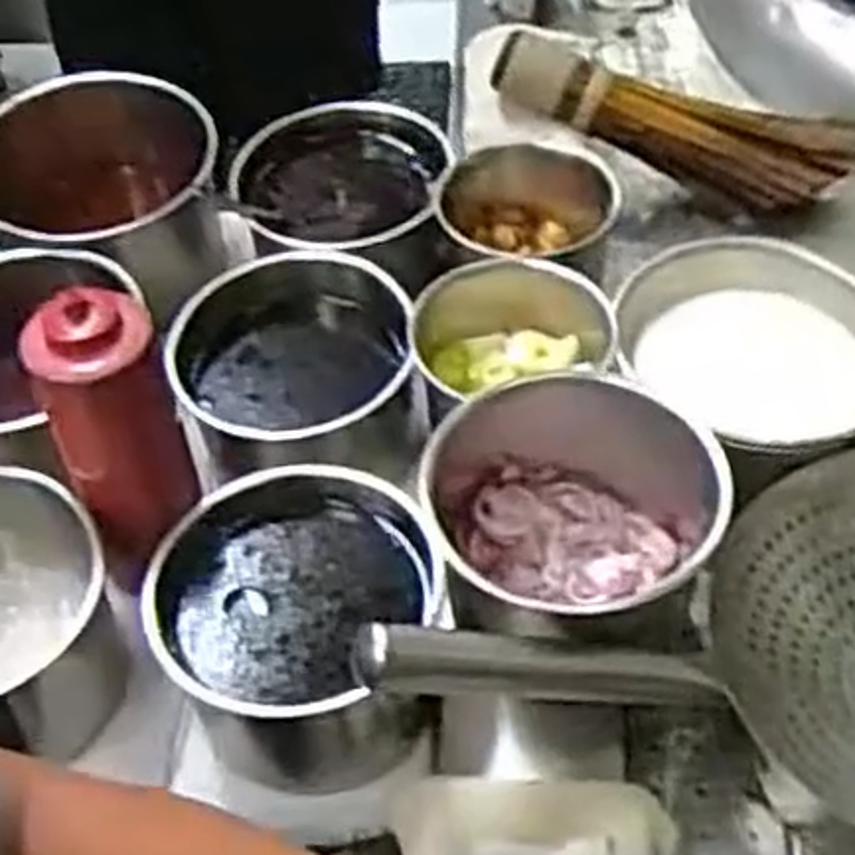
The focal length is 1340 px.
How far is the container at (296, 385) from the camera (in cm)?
89.3
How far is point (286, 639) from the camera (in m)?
0.702
